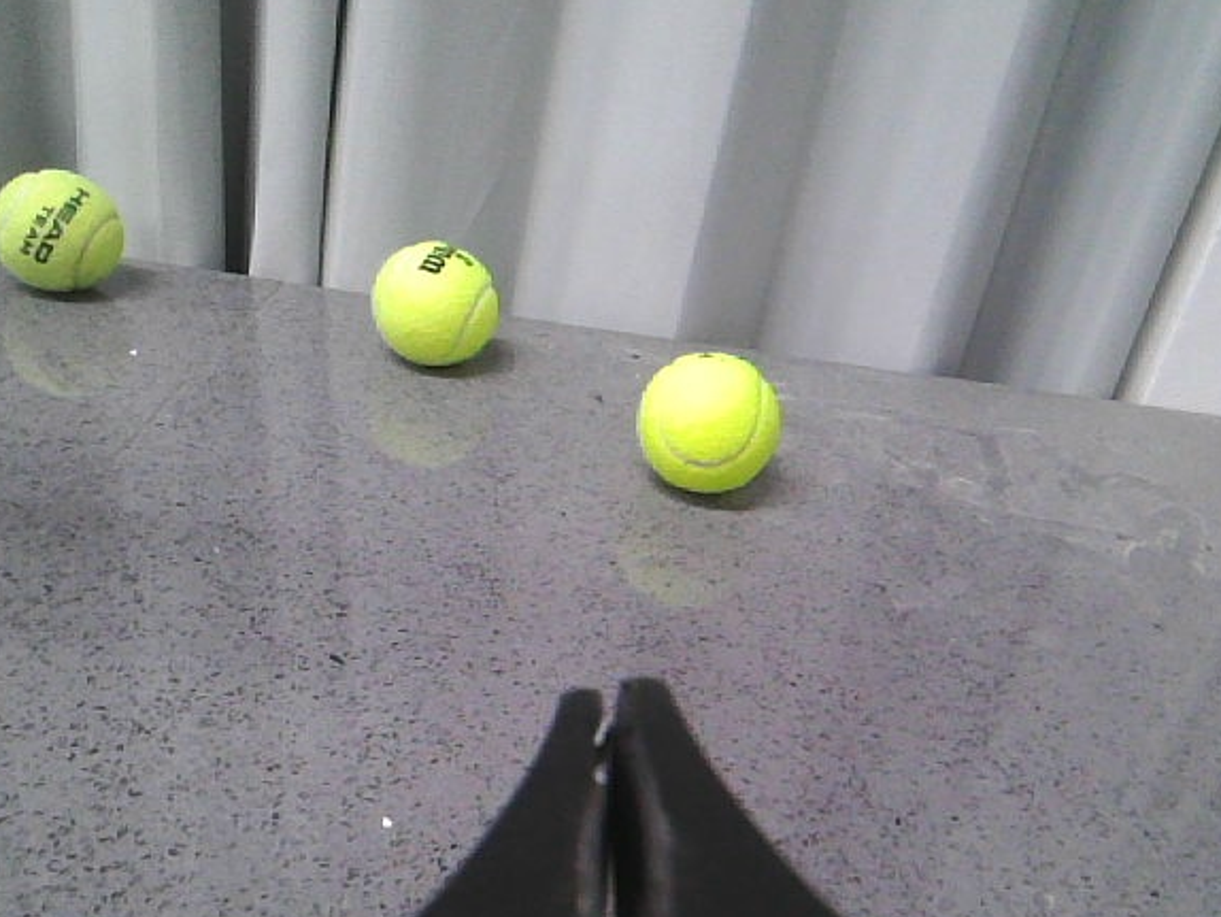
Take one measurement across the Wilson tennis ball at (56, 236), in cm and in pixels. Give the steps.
True size ≈ 6.4 cm
Opposite edges: (56, 171), (56, 290)
Size in the image = 290 - 171 = 119 px
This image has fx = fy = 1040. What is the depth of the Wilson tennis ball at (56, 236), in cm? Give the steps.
Distance from the camera = focal length * true size / size in the image = 1040 * 6.4 / 119 = 55.9 cm
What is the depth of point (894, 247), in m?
0.664
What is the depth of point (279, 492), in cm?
44.5
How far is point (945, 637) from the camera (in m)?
0.423
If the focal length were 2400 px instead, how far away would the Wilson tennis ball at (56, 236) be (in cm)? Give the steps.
Distance from the camera = focal length * true size / size in the image = 2400 * 6.4 / 119 = 129.1 cm
